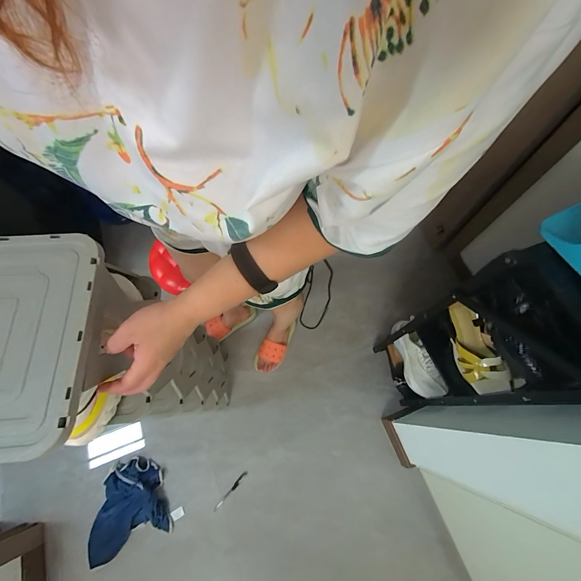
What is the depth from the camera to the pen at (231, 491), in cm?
98.8
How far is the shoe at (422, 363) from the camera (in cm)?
91.1
